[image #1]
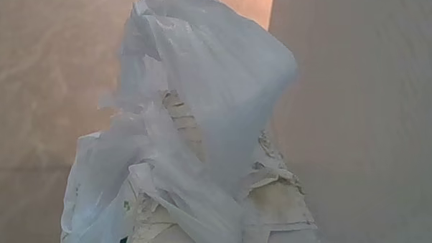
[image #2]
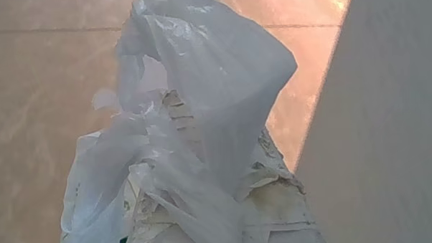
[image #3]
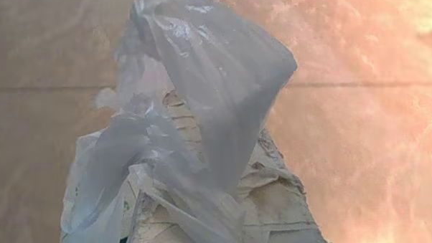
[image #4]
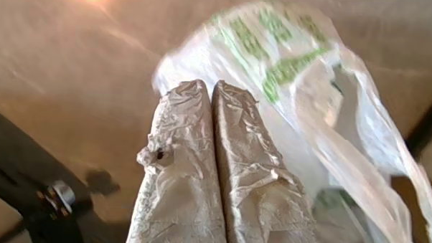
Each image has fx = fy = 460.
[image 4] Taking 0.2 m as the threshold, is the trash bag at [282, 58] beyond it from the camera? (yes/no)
Yes.
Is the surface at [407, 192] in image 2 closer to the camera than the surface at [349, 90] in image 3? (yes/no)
Yes.
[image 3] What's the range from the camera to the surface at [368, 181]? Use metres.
0.868 m.
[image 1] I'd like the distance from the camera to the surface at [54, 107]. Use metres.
0.945 m.
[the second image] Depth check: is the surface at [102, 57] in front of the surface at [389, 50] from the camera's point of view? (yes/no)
No.
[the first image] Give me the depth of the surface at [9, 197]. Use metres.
0.803 m.
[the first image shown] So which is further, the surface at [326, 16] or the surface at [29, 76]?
The surface at [29, 76].
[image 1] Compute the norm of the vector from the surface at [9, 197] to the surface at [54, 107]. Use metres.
0.221 m.
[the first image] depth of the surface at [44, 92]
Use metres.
0.971 m.
